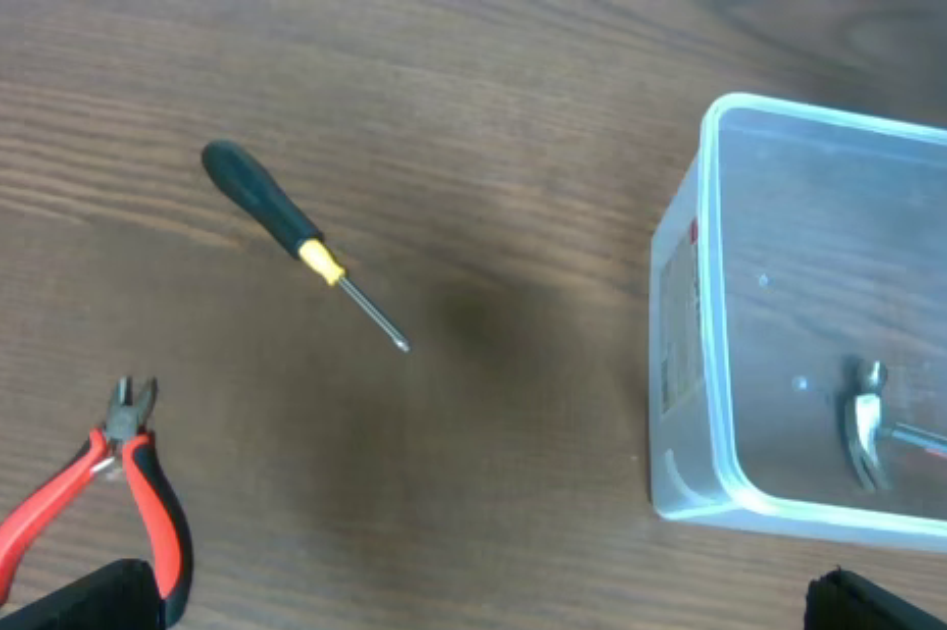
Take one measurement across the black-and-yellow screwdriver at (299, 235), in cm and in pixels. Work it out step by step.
True size ≈ 15.4 cm
Opposite edges: (208, 144), (410, 346)
Size in pixels = √((410 - 208)² + (346 - 144)²) = 286 px
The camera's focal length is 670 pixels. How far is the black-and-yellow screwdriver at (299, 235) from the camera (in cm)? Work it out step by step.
Depth = focal length · true size / size in pixels = 670 · 15.4 / 286 = 36.1 cm
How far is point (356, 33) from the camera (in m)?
0.402
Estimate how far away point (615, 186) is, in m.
0.386
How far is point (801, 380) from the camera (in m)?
0.355
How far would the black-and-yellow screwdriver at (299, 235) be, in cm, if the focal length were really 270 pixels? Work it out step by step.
Depth = focal length · true size / size in pixels = 270 · 15.4 / 286 = 14.5 cm
